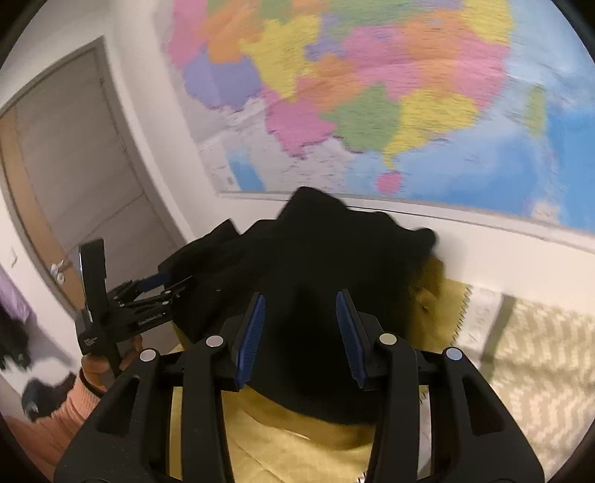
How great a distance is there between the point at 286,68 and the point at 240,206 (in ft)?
1.209

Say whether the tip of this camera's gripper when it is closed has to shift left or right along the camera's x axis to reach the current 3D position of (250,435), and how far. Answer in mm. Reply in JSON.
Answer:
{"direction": "left", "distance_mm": 54}

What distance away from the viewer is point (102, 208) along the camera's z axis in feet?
2.786

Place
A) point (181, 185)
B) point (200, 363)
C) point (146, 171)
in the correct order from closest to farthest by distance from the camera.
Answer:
1. point (200, 363)
2. point (181, 185)
3. point (146, 171)

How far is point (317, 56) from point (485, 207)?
229mm

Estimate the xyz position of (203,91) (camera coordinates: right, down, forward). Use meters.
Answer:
(-0.181, -0.285, 0.348)

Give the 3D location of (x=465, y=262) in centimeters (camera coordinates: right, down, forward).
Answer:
(19.4, 2.6, 21.6)

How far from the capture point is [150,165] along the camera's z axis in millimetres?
955

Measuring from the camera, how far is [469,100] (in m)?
0.122

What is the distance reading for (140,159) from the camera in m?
0.932

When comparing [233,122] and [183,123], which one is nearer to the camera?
[233,122]

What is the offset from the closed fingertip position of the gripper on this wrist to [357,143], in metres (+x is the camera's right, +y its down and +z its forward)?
(0.064, -0.144, 0.104)

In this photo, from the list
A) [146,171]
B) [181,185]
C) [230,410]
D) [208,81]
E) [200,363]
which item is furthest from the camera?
[146,171]

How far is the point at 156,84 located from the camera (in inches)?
17.81

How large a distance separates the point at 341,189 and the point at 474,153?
6.93 inches

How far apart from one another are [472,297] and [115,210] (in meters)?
1.369

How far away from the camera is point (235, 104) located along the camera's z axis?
1.044ft

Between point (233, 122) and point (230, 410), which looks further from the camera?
point (233, 122)

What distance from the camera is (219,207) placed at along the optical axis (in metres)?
0.652

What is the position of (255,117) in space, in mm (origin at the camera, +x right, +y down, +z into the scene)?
(-65, -187, 311)

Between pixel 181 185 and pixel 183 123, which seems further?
pixel 181 185

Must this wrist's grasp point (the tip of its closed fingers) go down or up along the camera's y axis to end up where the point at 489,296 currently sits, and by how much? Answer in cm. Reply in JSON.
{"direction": "down", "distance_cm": 3.0}

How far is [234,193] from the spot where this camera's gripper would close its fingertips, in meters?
0.448

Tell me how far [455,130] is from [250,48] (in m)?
0.267

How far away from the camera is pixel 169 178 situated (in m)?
0.925

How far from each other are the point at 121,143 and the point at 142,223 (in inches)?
17.72

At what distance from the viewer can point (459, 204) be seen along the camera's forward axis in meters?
0.188
